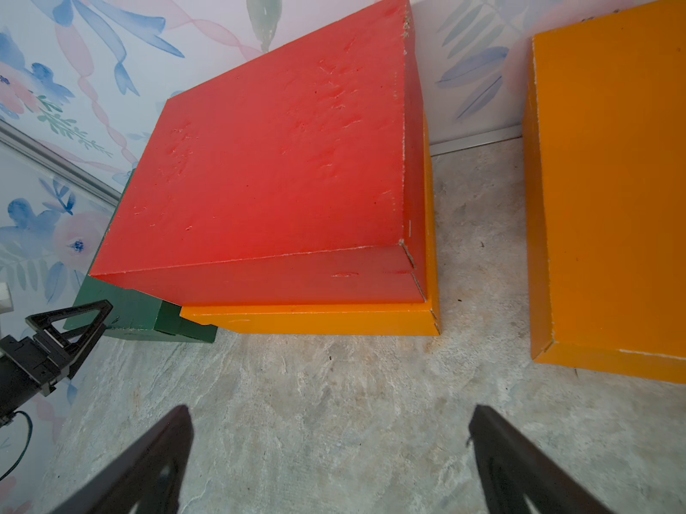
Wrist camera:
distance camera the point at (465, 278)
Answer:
0.380 metres.
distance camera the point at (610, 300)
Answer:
0.217 metres.
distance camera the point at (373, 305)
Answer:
0.291 metres.
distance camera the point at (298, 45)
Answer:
0.311 metres.
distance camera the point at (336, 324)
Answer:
0.362 metres.
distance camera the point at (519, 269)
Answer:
0.359 metres.
